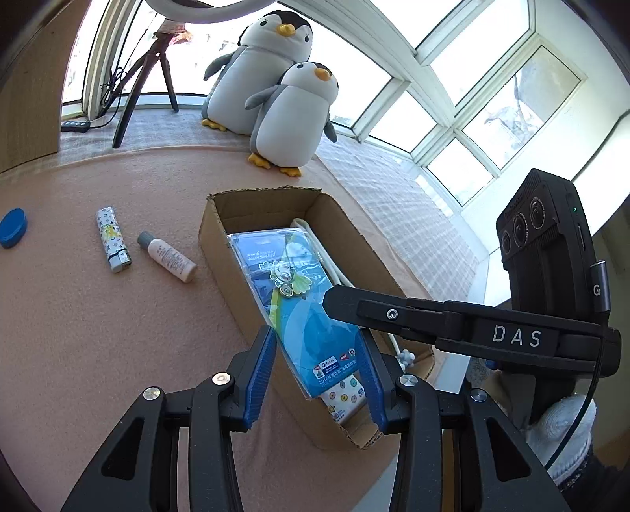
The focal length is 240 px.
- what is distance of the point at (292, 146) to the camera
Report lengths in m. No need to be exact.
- 0.37m
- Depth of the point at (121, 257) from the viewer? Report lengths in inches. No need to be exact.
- 7in
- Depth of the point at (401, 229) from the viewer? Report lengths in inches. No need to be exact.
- 22in
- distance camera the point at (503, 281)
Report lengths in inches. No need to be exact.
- 29in
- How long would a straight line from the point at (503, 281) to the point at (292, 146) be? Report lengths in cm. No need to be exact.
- 89cm
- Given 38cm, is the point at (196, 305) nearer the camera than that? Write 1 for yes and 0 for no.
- 1
